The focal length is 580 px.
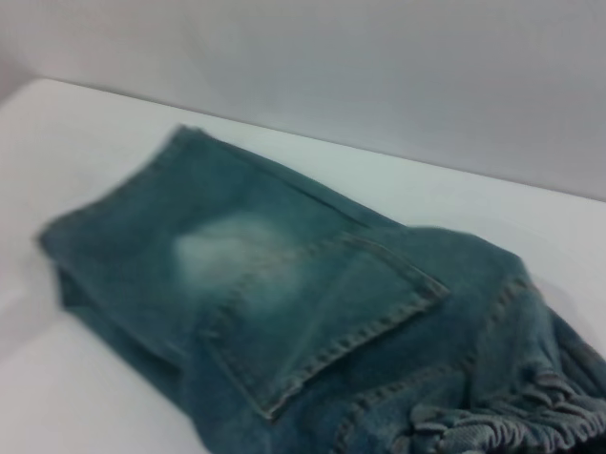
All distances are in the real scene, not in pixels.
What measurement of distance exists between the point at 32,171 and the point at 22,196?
4.4 centimetres

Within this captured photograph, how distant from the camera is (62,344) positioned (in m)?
0.469

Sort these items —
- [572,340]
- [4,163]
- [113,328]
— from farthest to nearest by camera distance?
[4,163] → [113,328] → [572,340]

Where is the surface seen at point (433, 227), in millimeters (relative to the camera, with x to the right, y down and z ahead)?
(89, 0, 391)

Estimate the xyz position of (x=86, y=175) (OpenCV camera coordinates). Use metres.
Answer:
(-0.234, -0.055, 0.632)

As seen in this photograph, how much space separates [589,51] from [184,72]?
1.307 feet

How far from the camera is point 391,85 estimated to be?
1.364 feet

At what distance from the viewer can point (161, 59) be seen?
0.598m

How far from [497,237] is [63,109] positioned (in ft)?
1.970

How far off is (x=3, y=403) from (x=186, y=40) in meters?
0.345

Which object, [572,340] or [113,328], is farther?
[113,328]

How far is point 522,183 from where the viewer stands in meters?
0.418

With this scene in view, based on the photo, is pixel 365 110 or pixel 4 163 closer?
pixel 365 110

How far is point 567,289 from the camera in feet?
1.140

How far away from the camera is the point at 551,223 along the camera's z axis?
38.4 cm

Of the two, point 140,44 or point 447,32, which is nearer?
point 447,32

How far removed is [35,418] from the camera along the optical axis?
42.6 cm

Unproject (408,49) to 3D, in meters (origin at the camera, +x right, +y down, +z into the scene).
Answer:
(0.069, -0.116, 0.379)

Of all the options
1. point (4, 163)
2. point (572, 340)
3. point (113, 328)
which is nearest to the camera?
point (572, 340)

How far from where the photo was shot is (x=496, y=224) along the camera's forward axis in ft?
1.303

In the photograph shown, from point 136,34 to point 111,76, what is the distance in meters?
0.126

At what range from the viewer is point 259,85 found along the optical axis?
0.524m

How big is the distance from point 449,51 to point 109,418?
1.086 feet
